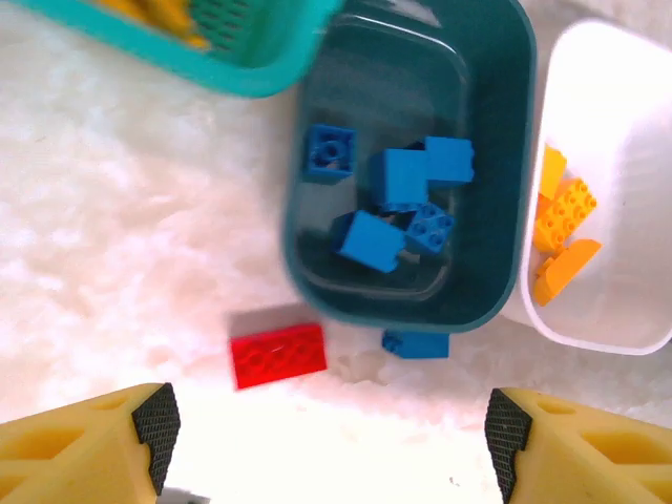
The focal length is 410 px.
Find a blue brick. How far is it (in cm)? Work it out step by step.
Pixel: (415, 343)
Endpoints: (381, 344), (448, 346)
Apparent span = √((448 − 381)² + (346 − 344)²) = 67 px
Actual span ≈ 4.9 cm
Depth = focal length × actual span / apparent span = 410 × 4.9 / 67 = 30.0 cm
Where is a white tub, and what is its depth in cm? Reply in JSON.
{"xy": [620, 137], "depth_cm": 38.6}
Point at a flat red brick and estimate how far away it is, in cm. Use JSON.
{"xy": [277, 355], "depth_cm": 27.8}
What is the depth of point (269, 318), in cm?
29.9
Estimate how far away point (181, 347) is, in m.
0.282
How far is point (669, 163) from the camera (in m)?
0.351
